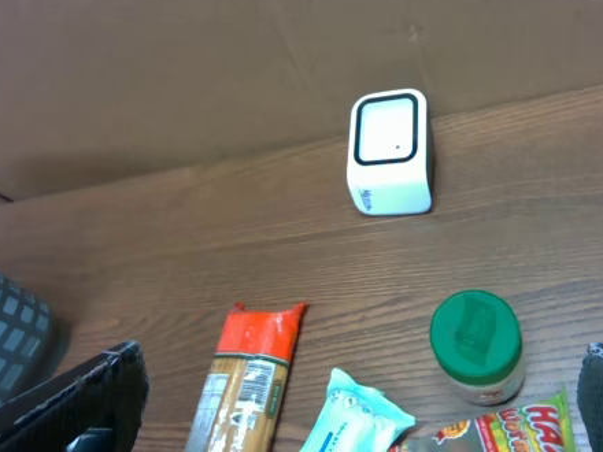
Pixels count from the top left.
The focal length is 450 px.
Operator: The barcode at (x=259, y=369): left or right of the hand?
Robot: left
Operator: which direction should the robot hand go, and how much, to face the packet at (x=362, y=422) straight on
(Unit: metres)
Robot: 0.000 meters right; 0.231 meters down
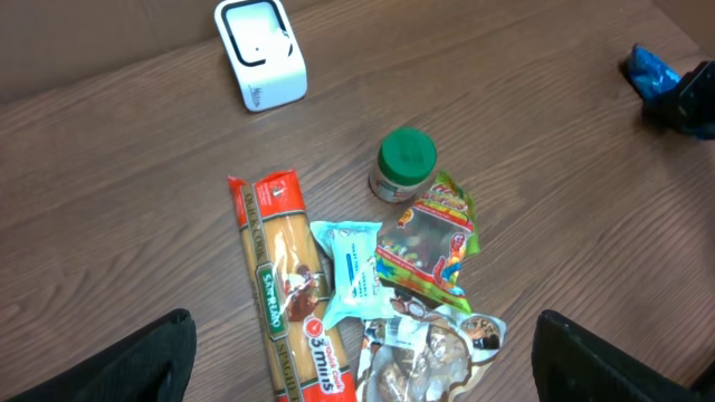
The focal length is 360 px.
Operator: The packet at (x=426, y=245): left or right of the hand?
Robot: right
